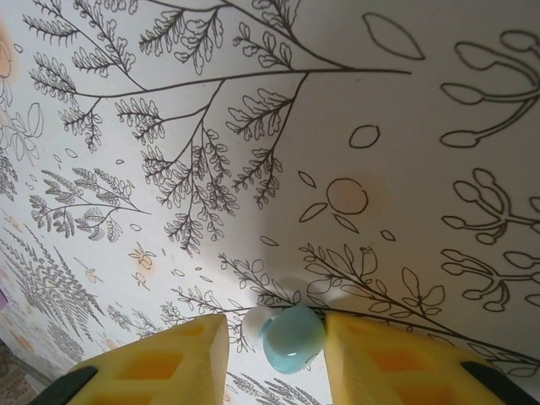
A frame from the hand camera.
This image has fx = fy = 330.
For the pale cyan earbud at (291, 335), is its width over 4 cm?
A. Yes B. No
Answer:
B.
